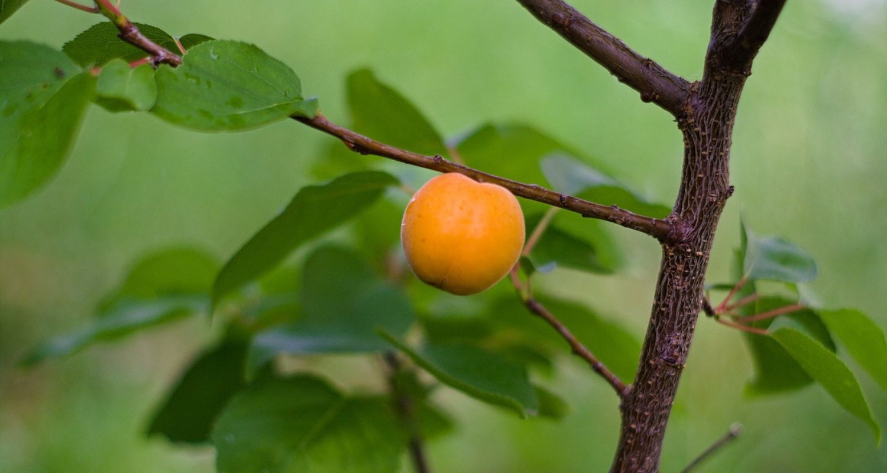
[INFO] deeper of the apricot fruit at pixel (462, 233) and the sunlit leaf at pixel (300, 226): sunlit leaf
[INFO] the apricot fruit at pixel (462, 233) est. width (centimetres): 4
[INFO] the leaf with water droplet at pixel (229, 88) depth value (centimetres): 33
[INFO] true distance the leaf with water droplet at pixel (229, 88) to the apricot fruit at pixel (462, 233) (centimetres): 9
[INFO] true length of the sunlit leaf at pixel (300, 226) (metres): 0.08
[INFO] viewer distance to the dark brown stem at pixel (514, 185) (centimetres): 36
